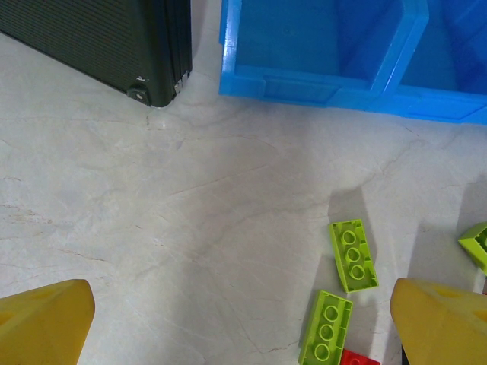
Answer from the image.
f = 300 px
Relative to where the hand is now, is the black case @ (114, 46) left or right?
left
